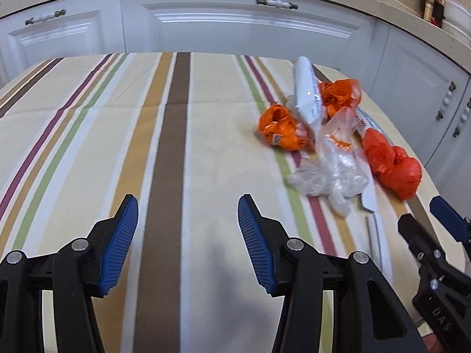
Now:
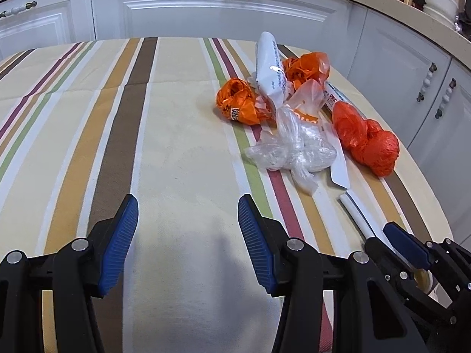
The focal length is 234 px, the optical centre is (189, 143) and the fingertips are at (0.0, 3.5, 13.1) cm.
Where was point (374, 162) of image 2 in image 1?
[399, 188]
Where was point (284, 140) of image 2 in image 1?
[324, 168]
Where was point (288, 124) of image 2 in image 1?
[329, 154]
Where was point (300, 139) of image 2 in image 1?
[338, 168]
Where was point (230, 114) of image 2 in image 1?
[272, 140]
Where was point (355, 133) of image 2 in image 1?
[384, 159]
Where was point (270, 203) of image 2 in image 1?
[309, 225]
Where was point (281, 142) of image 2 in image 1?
[321, 170]
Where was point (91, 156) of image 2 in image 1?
[138, 178]
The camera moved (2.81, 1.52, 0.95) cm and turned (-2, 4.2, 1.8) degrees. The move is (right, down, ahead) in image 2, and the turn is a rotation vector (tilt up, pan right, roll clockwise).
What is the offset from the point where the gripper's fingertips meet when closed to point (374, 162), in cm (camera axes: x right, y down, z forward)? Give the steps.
Match in image 1: (399, 188)
Lens distortion: too large to triangulate
Depth: about 17.8 cm
Right of the camera: about 18.4 cm
Down from the camera: about 2.0 cm
Offset = (right, down, depth) - fingertips = (18.4, 2.0, 17.8) - (0.0, 3.5, 13.1) = (18.4, -1.5, 4.7) cm
Between the fingers? no
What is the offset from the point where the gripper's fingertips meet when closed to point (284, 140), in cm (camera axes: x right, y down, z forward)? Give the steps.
Match in image 1: (324, 168)
Lens distortion: too large to triangulate
Depth: about 18.5 cm
Right of the camera: about 8.0 cm
Down from the camera: about -0.2 cm
Offset = (right, down, depth) - fingertips = (8.0, -0.2, 18.5) - (0.0, 3.5, 13.1) = (8.0, -3.7, 5.4) cm
Between the fingers? no
